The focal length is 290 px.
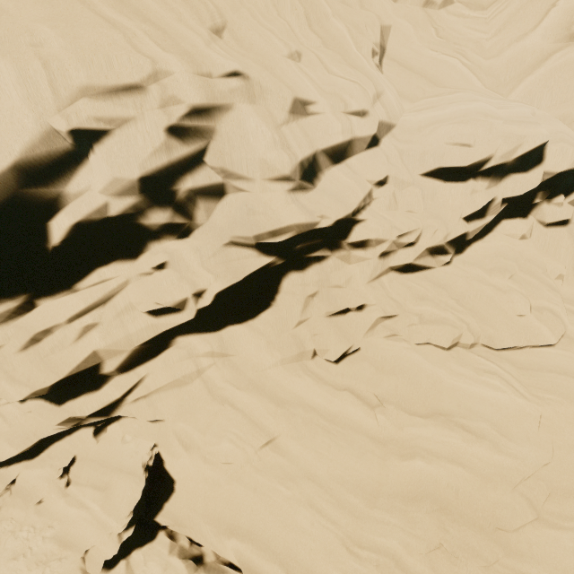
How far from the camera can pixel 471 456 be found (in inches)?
351

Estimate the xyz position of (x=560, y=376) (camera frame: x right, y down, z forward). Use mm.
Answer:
(9756, 3177, 10219)

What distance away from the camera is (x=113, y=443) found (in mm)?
10922

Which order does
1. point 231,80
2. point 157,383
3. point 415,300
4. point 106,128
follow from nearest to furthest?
point 106,128, point 231,80, point 157,383, point 415,300

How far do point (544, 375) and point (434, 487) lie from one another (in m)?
5.81

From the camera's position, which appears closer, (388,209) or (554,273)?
(388,209)

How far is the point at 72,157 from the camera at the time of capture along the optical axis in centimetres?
709

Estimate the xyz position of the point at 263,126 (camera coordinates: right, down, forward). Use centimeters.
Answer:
(-64, -435, 776)

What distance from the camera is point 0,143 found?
20.5 feet

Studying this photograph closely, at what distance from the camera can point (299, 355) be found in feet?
36.5

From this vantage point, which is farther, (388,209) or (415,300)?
(415,300)

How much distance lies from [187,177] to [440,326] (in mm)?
9961

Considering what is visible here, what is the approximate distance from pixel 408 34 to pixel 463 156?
6952mm

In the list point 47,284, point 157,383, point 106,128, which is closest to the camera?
point 106,128

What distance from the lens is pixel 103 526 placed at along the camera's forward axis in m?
9.54

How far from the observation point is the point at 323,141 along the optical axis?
352 inches

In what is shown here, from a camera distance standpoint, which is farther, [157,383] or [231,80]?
[157,383]

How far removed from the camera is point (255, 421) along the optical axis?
10.4 metres

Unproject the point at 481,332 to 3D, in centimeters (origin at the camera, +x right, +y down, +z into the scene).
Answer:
(734, 171, 1084)

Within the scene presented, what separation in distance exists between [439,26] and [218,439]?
1915cm

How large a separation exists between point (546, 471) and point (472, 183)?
9.55 metres

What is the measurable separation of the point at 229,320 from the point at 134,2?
9186 millimetres

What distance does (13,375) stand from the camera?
28.9 feet
